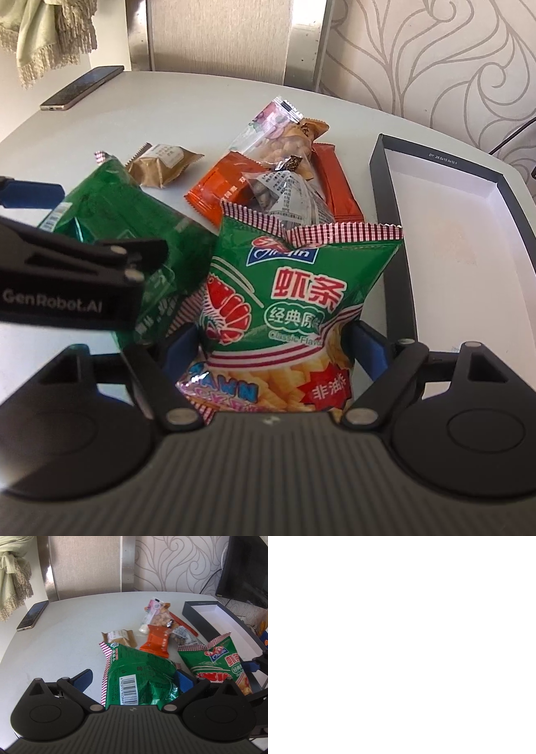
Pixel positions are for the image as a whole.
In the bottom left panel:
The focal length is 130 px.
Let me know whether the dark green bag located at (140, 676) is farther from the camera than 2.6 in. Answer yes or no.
Yes.
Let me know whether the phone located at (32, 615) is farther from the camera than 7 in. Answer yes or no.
Yes.
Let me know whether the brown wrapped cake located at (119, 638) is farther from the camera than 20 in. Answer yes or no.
No.
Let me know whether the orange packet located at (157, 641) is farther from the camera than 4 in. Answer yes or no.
Yes.
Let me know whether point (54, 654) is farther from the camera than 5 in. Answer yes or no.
Yes.
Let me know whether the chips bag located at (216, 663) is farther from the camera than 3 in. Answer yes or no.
Yes.
